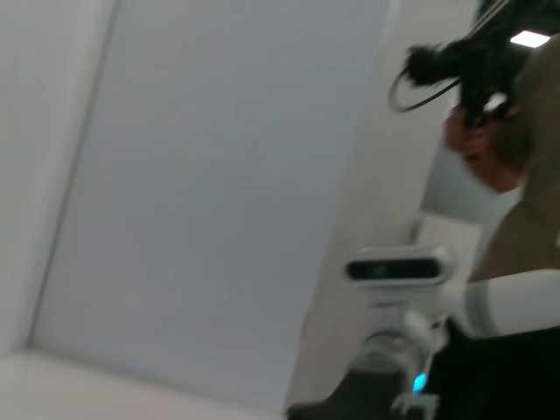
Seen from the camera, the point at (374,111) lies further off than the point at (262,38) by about 962mm.
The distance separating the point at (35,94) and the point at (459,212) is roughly 1676mm.
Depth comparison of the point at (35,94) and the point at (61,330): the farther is the point at (61,330).
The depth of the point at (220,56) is 775mm.
